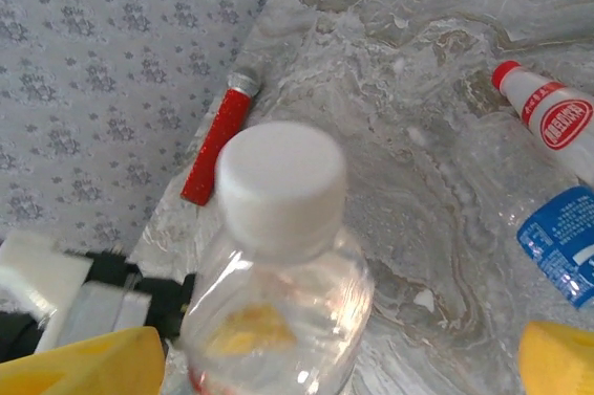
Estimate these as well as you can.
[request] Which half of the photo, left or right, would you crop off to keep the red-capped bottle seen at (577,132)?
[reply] left
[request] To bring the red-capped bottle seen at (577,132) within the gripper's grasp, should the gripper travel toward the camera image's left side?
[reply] no
